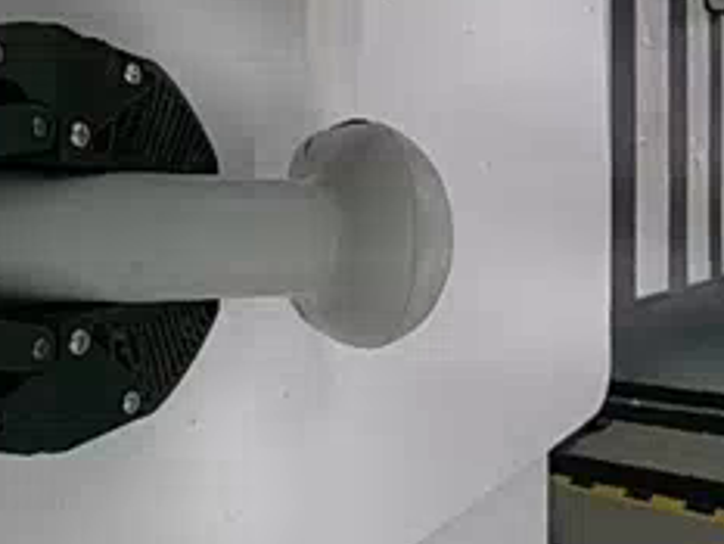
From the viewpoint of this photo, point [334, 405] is 304 mm away.
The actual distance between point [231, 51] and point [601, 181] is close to 360 mm.
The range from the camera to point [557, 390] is 483 mm.
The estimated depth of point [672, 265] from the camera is 3412 mm.
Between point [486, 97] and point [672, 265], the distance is 3399 mm.
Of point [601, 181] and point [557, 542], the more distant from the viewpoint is point [557, 542].
